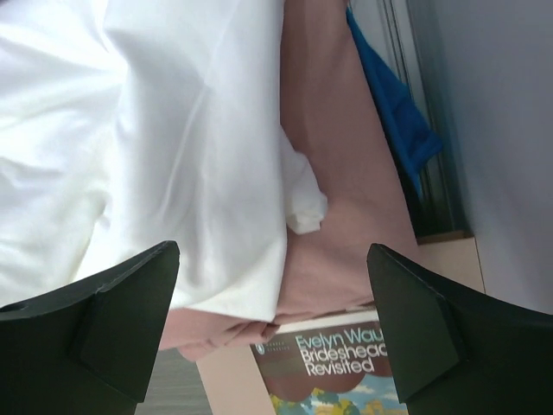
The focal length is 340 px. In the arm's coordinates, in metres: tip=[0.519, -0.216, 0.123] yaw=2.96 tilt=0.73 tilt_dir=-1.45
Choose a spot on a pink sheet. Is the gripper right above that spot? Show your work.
Pink sheet: pixel (329, 117)
Going straight down, the gripper lands at: (281, 237)
Offset right in the image ≈ 0.019 m
Offset up in the image ≈ 0.059 m
Image right, in the arm's axes = (cos(yaw), sin(yaw)) = (cos(2.96), sin(2.96)) = (-0.984, 0.181)
Image up, in the arm's axes = (-sin(yaw), cos(yaw)) = (-0.181, -0.984)
Move = offset right × image right + offset up × image up = 0.019 × (-0.984, 0.181) + 0.059 × (-0.181, -0.984) = (-0.029, -0.055) m
New position = tip + move = (0.519, -0.216) + (-0.029, -0.055) = (0.490, -0.271) m
Length of the move = √((-0.029)² + (-0.055)²) = 0.062 m
Lined up (within 0.02 m)? 0.062 ≥ 0.02, so no
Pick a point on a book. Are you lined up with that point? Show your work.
Book: pixel (323, 367)
Going straight down, the gripper lands at: (281, 237)
Offset right in the image ≈ 0.017 m
Offset up in the image ≈ -0.107 m
Image right, in the arm's axes = (cos(yaw), sin(yaw)) = (cos(2.96), sin(2.96)) = (-0.984, 0.181)
Image up, in the arm's axes = (-sin(yaw), cos(yaw)) = (-0.181, -0.984)
Move = offset right × image right + offset up × image up = 0.017 × (-0.984, 0.181) + (-0.107) × (-0.181, -0.984) = (0.003, 0.108) m
New position = tip + move = (0.519, -0.216) + (0.003, 0.108) = (0.522, -0.108) m
Length of the move = √(0.003² + 0.108²) = 0.108 m
Lined up (within 0.02 m)? 0.108 ≥ 0.02, so no
